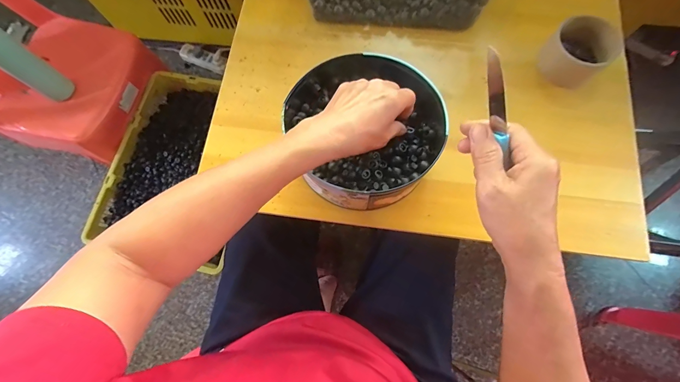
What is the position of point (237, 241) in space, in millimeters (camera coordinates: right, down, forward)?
(-174, 86, 519)

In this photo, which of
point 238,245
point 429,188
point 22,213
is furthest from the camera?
point 22,213

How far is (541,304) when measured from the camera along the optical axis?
0.237 metres

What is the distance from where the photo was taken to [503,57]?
0.463 meters

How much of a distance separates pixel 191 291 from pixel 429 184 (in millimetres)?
798

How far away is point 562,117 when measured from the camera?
1.429 feet

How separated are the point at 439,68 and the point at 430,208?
217 mm

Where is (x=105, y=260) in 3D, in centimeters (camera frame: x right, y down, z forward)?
(-19.1, 5.6, 24.7)

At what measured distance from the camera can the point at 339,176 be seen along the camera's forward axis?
0.380m

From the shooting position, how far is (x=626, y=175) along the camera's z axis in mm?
403

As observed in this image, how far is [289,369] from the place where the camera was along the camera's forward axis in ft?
0.912

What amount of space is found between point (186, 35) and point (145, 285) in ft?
3.422

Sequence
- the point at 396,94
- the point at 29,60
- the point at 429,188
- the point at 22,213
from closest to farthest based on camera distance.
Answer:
the point at 396,94, the point at 429,188, the point at 29,60, the point at 22,213

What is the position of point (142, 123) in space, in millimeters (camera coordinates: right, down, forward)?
(-516, -176, 796)

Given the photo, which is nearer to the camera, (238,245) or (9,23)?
(238,245)

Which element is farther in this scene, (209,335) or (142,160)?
(142,160)

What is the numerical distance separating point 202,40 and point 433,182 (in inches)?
39.29

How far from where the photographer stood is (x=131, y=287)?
249mm

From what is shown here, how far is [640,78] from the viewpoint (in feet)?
3.602

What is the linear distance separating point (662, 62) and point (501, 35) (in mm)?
1045

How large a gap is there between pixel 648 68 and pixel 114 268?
1.593m

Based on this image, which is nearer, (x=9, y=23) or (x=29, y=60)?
(x=29, y=60)

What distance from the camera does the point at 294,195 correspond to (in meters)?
0.415
